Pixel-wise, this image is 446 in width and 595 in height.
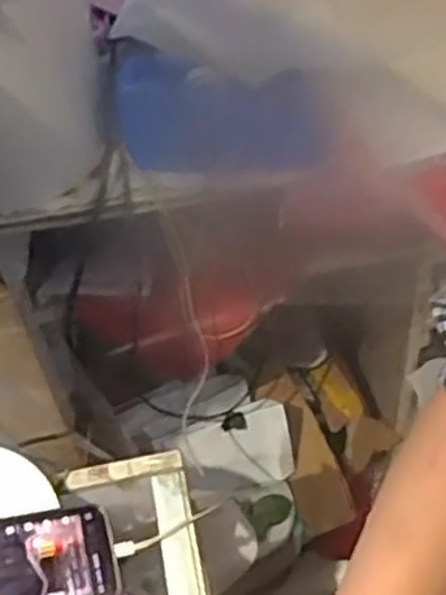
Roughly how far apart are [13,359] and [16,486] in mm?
1106

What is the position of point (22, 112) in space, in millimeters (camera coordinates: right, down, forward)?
(-187, -175, 829)

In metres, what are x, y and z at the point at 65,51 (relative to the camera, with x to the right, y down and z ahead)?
(-0.144, -0.228, 0.811)

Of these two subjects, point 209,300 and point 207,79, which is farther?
point 209,300

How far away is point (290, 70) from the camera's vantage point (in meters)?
0.900

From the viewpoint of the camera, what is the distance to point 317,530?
113.8cm

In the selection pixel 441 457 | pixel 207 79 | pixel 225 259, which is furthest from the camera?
pixel 225 259

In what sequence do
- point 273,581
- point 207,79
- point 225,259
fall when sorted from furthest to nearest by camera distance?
point 273,581, point 225,259, point 207,79

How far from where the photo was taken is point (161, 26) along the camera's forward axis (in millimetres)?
890

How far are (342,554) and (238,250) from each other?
518 mm

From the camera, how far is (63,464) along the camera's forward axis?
1246mm

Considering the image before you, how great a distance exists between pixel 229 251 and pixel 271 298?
0.087 meters

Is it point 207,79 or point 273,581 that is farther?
point 273,581

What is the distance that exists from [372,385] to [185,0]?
794 mm

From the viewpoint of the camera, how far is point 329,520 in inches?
45.29

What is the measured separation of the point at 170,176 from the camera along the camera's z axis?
91.0 centimetres

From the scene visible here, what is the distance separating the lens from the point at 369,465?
4.360 ft

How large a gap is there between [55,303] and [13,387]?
68.3cm

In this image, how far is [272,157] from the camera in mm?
924

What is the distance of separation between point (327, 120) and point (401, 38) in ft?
0.469

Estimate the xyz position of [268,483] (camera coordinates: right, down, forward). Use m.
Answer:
(0.064, 0.258, 1.147)

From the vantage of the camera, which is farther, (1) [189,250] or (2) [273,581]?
(2) [273,581]

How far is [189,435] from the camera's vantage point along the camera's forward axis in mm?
1112
